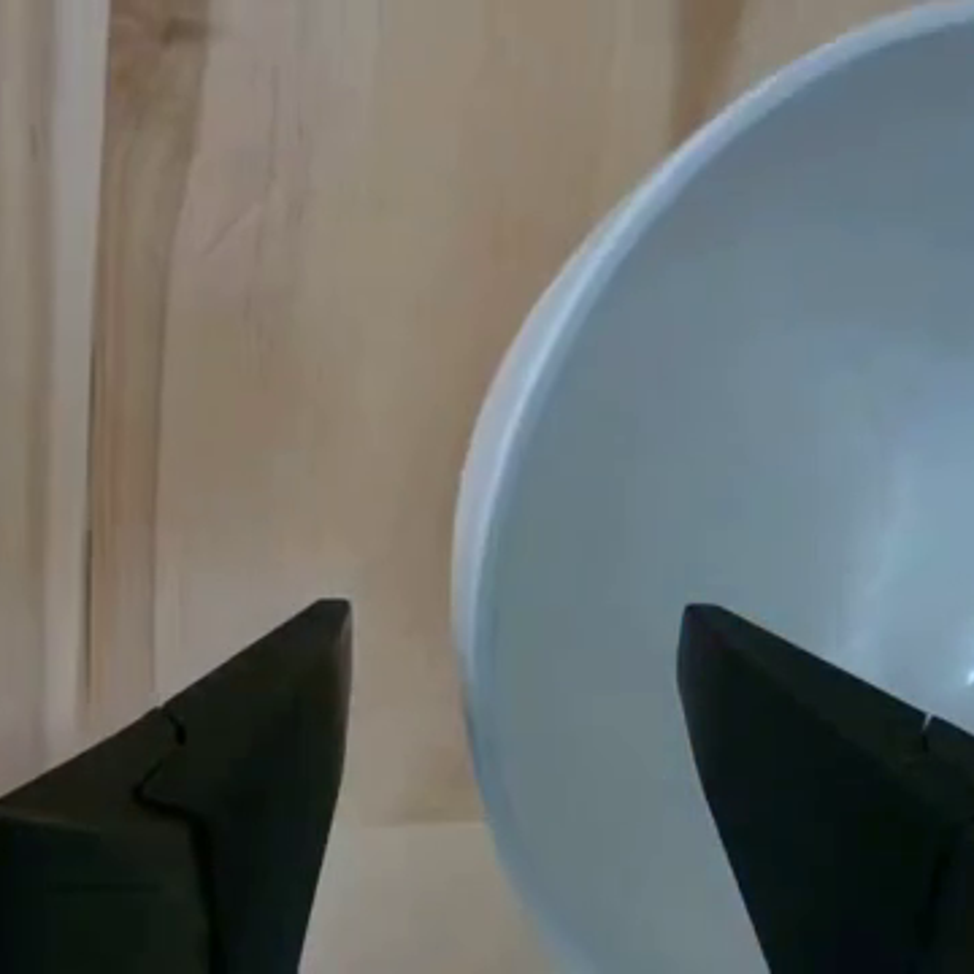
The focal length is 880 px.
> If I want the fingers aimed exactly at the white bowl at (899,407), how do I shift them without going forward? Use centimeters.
right: 7.6 centimeters and up: 1.4 centimeters
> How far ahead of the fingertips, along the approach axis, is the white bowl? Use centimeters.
6.8 centimeters
